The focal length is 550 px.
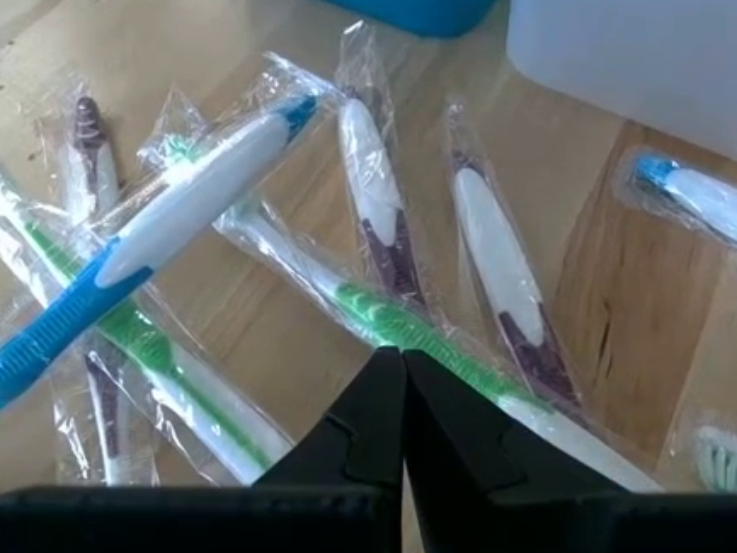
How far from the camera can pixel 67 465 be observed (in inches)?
5.24

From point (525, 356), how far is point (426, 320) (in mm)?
28

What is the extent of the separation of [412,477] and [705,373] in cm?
10.8

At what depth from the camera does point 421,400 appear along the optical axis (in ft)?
0.272

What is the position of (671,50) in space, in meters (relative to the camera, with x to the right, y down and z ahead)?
(0.090, -0.068, 0.169)

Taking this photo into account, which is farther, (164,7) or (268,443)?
(164,7)

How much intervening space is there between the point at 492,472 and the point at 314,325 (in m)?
0.100

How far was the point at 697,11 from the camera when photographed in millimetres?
155

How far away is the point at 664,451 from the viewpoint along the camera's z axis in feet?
0.471

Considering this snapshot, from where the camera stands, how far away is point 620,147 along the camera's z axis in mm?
194

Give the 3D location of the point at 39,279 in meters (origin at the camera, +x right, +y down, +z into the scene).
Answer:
(-0.084, 0.001, 0.137)

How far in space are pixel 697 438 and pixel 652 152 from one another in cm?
9.8

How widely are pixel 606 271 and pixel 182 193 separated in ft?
0.411

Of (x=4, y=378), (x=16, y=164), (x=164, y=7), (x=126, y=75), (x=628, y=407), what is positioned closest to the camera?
(x=4, y=378)

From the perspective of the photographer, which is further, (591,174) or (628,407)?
(591,174)

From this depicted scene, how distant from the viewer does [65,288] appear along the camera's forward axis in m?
0.133

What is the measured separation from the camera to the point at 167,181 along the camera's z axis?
14.0cm

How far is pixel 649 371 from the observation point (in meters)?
0.155

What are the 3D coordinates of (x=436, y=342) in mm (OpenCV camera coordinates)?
(18, 17, 144)

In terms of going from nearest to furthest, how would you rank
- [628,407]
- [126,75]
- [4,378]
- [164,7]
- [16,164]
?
[4,378] → [628,407] → [16,164] → [126,75] → [164,7]

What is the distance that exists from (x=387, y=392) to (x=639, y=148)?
0.155 m

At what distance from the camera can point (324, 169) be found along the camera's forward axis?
18.6 centimetres

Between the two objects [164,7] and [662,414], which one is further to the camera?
[164,7]
